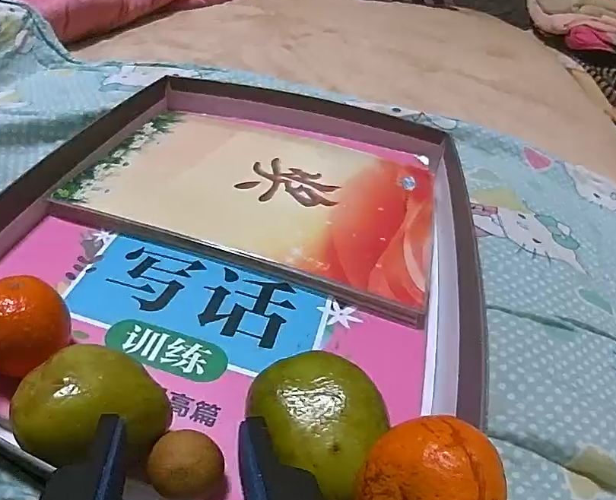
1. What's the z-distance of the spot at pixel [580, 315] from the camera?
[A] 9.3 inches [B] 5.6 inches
A
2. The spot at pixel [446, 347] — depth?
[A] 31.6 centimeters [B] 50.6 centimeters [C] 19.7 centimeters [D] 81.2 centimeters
C
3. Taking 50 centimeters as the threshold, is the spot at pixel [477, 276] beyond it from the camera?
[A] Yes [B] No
B
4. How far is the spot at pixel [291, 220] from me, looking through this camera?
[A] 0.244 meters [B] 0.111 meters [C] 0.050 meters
A
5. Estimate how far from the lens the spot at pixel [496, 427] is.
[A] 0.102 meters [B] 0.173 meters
B
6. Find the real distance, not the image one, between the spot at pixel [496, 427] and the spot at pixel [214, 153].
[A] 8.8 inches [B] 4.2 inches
A
